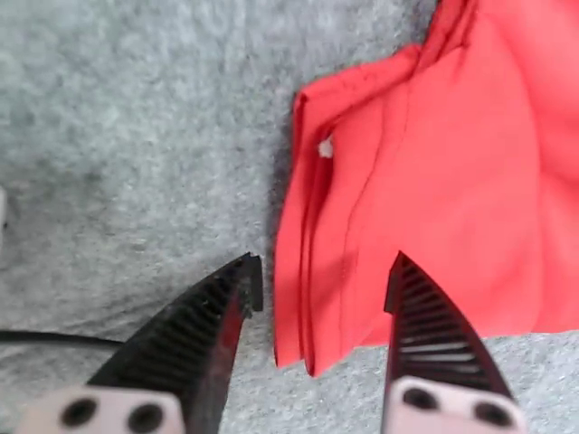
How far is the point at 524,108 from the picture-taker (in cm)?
12.1

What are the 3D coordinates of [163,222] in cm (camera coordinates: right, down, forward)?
(-3.4, 0.3, 11.6)

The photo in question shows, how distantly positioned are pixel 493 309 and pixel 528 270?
20 mm

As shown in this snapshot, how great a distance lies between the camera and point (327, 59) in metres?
0.104

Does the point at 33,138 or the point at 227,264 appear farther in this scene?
the point at 227,264

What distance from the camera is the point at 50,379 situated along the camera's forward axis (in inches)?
5.33

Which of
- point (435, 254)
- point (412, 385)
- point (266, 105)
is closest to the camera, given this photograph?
point (412, 385)

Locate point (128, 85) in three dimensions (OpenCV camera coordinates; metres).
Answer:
(-0.036, -0.029, 0.094)

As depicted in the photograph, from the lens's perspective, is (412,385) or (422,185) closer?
(412,385)

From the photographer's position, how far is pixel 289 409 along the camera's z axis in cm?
18.6

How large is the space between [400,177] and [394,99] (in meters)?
0.026

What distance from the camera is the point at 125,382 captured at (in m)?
0.080

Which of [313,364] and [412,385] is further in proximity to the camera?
[313,364]

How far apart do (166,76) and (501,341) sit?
0.648ft

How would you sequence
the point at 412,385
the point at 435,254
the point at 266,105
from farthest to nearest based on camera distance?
the point at 435,254 > the point at 266,105 > the point at 412,385

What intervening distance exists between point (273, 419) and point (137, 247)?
11.5 cm

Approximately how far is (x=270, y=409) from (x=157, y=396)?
0.398ft

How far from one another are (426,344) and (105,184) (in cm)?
8.6

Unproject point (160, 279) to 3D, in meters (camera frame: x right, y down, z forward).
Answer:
(-0.038, 0.021, 0.127)

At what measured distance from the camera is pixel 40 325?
122 mm

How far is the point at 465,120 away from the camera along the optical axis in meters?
0.118

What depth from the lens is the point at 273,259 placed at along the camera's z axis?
13.5 centimetres

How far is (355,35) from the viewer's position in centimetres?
10.3
